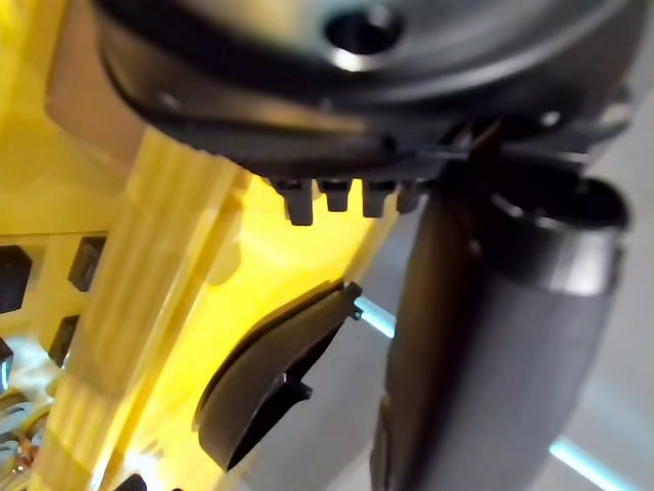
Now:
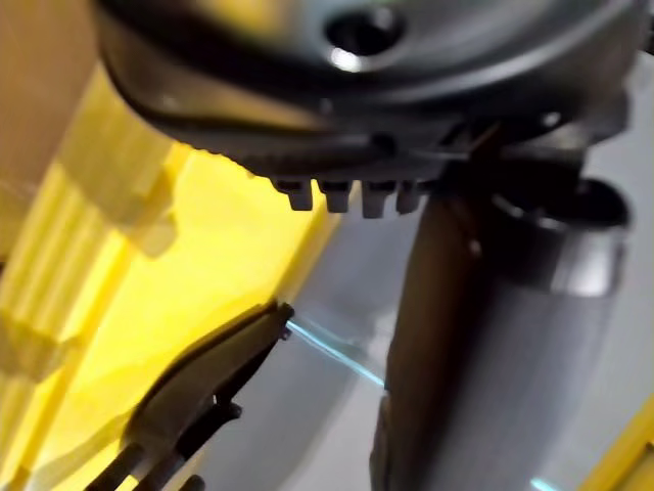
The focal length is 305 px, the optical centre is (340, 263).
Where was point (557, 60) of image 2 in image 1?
on the gripper
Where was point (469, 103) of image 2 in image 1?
on the gripper
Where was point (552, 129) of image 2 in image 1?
on the gripper
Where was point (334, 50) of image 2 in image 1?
moved
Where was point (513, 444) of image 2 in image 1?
on the gripper
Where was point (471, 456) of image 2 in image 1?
on the gripper
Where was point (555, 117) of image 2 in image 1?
on the gripper
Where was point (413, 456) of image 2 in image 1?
on the gripper
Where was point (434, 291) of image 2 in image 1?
on the gripper
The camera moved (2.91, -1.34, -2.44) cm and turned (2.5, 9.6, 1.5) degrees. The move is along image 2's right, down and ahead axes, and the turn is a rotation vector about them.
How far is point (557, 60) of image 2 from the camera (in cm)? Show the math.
In image 1: it moves with the camera, so can't triangulate
Depth by eye ≈ 4.0 cm
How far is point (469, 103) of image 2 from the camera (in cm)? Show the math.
In image 1: it moves with the camera, so can't triangulate
Depth by eye ≈ 4.5 cm
